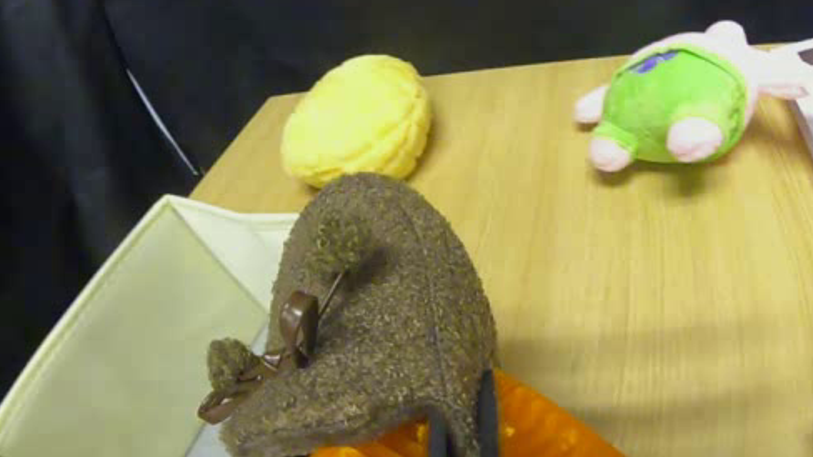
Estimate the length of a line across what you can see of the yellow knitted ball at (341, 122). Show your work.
True size ≈ 15.3 cm
Edges: (282, 130), (430, 111)
Size in pixels = √((430 − 282)² + (130 − 111)²) = 149 px
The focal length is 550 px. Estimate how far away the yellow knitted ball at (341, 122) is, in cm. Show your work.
Distance = focal length × true size / size in pixels = 550 × 15.3 / 149 = 56.5 cm
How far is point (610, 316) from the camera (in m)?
0.373
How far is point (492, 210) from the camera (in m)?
0.500
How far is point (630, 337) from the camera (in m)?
0.353
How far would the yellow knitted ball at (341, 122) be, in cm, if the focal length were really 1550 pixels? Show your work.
Distance = focal length × true size / size in pixels = 1550 × 15.3 / 149 = 159.2 cm
